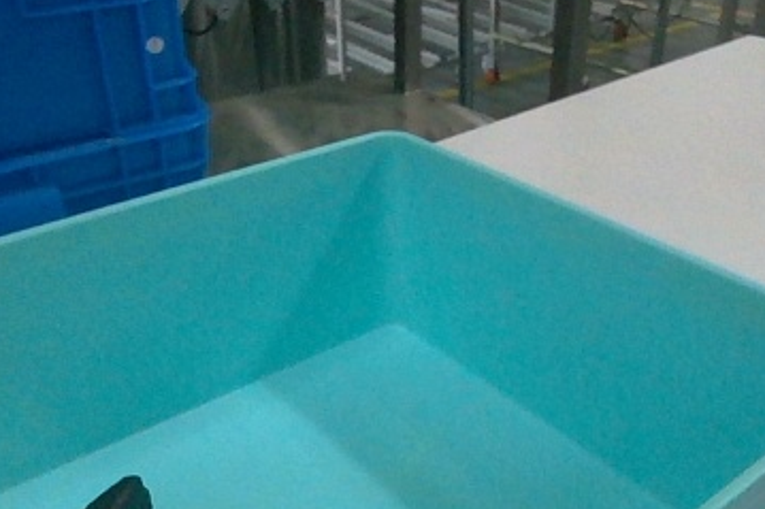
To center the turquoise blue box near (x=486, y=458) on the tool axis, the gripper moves 1.2 cm to the right and 16.0 cm down.
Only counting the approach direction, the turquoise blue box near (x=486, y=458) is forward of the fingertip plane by 18.5 cm.
